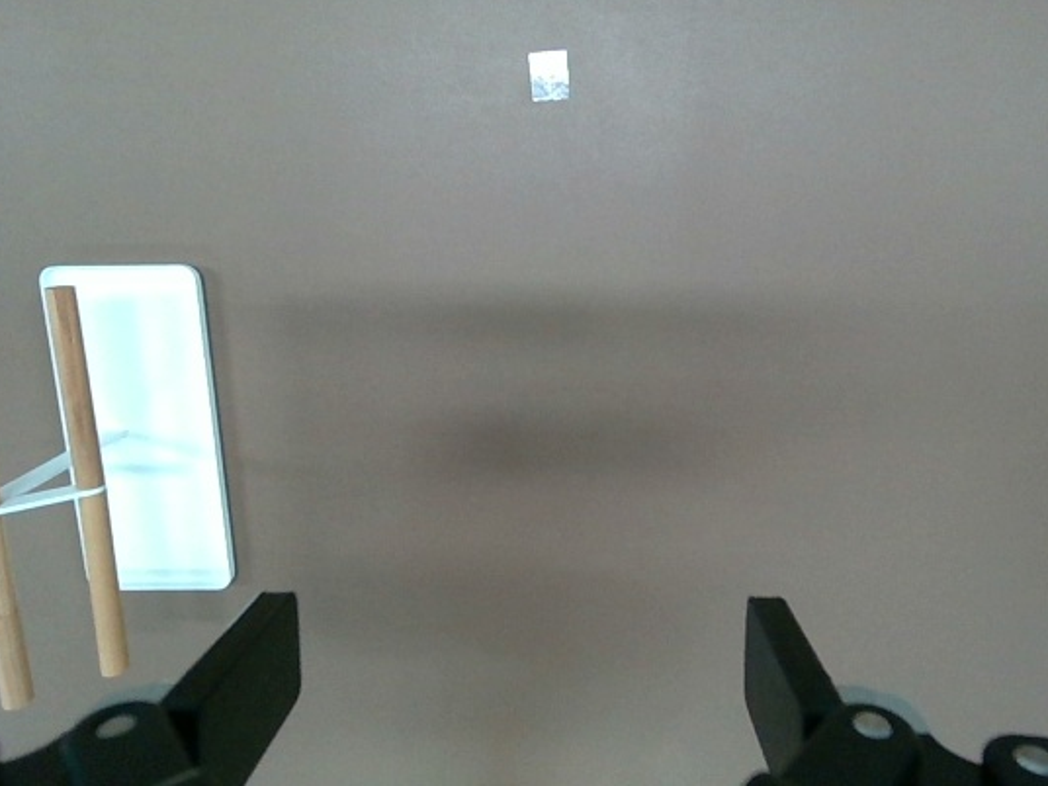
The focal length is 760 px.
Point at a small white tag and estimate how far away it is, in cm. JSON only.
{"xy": [550, 75], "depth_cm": 48.5}
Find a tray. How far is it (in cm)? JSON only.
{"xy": [147, 415], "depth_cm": 52.8}
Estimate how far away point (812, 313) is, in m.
0.516
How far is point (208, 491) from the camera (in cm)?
53.8
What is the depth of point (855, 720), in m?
0.105
